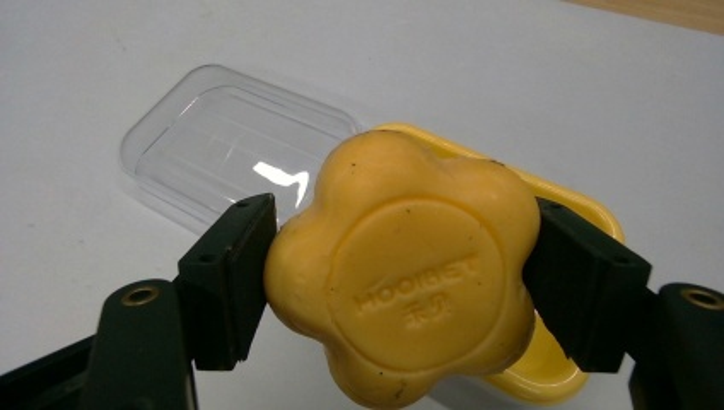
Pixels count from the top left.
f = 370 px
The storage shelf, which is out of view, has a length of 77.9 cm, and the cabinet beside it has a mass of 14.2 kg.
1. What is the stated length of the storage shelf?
The stated length of the storage shelf is 77.9 cm.
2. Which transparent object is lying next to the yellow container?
A clear plastic piece with rounded corners is lying next to the yellow container.
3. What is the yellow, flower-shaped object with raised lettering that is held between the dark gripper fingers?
A bar of soap
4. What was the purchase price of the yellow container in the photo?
The purchase price of the yellow container cannot be determined from the photo.
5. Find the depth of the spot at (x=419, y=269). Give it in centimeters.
7.0 centimeters
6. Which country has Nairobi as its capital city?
Kenya
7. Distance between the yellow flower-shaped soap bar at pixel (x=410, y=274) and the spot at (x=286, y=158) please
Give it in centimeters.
17.4 centimeters
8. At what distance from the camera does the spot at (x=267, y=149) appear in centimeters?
23.4 centimeters
